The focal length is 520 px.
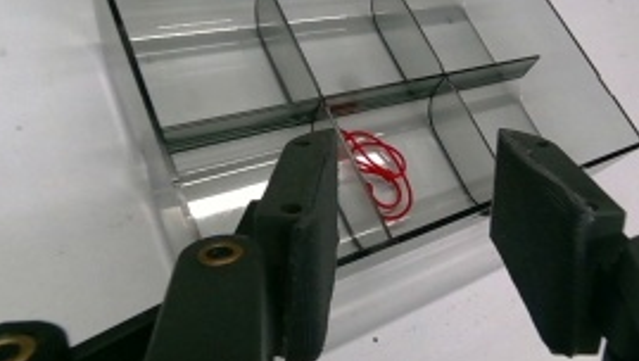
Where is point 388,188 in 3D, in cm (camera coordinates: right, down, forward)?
(2.8, 0.3, 20.4)

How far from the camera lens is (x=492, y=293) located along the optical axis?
19.5 centimetres

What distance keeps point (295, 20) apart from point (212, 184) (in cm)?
8.8

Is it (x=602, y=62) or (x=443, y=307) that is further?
(x=602, y=62)

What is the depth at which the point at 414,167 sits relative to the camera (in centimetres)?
21.3

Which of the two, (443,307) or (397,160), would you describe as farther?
(397,160)

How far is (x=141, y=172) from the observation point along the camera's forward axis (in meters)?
0.18

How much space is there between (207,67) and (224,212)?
6.2 centimetres

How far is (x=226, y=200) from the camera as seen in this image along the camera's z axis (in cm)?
18.3

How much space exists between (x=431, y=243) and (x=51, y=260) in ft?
0.42

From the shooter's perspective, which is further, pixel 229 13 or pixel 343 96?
pixel 229 13

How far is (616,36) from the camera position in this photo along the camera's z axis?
301mm

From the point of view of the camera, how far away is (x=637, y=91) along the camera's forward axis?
28.3 centimetres

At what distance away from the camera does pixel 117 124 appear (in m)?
0.19

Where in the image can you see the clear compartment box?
(542, 36)

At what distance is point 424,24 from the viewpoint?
0.25 metres

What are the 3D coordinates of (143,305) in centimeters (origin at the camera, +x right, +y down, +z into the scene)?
(-5.2, 3.8, 16.3)

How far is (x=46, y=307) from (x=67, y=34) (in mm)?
100
